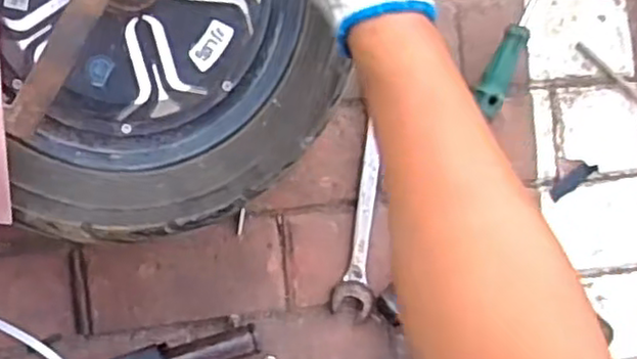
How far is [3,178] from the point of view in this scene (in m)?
0.434

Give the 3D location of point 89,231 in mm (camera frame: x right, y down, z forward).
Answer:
(-165, 37, 490)

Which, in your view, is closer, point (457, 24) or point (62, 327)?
point (62, 327)

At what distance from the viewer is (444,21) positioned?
2.408 ft

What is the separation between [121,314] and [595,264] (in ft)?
1.611

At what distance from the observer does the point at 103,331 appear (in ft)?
2.135

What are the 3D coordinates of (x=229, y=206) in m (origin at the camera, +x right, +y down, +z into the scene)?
(-0.069, 0.020, 0.532)

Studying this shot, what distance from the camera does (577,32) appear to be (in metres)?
0.777

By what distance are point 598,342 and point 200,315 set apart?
1.342 feet

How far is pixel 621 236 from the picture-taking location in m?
0.791

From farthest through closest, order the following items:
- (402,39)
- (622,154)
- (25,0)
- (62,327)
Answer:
(622,154) > (62,327) > (25,0) > (402,39)

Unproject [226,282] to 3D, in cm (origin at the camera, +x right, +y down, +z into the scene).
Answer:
(-9.2, 10.1, 68.8)

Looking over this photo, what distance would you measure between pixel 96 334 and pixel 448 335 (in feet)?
1.310

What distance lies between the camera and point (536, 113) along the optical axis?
76.7cm

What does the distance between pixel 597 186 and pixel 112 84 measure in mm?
535

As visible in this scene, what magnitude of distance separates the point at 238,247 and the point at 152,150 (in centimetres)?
19.8

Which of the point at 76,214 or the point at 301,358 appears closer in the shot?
the point at 76,214

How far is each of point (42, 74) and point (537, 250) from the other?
29.3 cm

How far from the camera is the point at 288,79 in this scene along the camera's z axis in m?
0.543

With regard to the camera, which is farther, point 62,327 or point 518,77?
point 518,77

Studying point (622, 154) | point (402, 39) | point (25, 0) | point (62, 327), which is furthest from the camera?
point (622, 154)

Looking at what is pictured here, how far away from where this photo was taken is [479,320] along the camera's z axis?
360mm

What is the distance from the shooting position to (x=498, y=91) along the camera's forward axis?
2.345 feet
